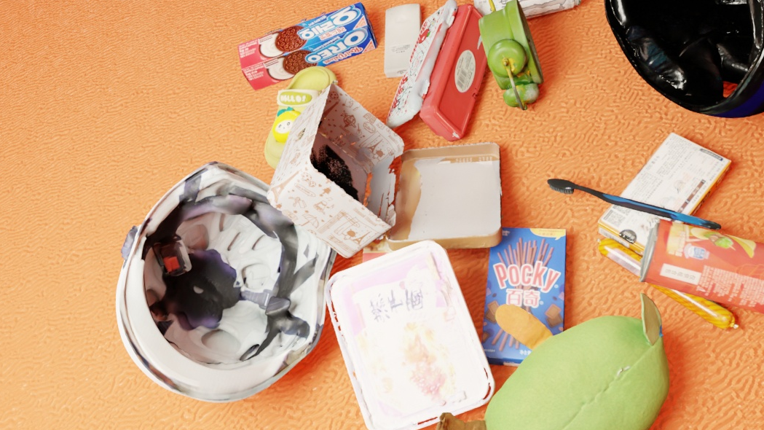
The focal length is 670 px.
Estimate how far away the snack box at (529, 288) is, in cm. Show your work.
Edges: (521, 228), (516, 366)
True size parallel to the image plane ≈ 15.2 cm
Apparent size = sqrt((521 - 516)^2 + (366 - 228)^2) = 138 px
Depth = focal length * true size / apparent size = 670 * 15.2 / 138 = 73.8 cm
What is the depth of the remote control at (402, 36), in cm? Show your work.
Edges: (401, 4), (400, 78)
True size parallel to the image plane ≈ 11.0 cm
Apparent size = sqrt((401 - 400)^2 + (78 - 4)^2) = 74 px
Depth = focal length * true size / apparent size = 670 * 11.0 / 74 = 99.6 cm
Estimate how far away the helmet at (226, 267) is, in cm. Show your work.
Edges: (139, 368), (290, 219)
True size parallel to the image plane ≈ 23.5 cm
Apparent size = sqrt((290 - 139)^2 + (368 - 219)^2) = 212 px
Depth = focal length * true size / apparent size = 670 * 23.5 / 212 = 74.3 cm
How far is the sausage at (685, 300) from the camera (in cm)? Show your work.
Edges: (599, 240), (738, 326)
True size parallel to the image plane ≈ 17.4 cm
Apparent size = sqrt((738 - 599)^2 + (326 - 240)^2) = 163 px
Depth = focal length * true size / apparent size = 670 * 17.4 / 163 = 71.5 cm
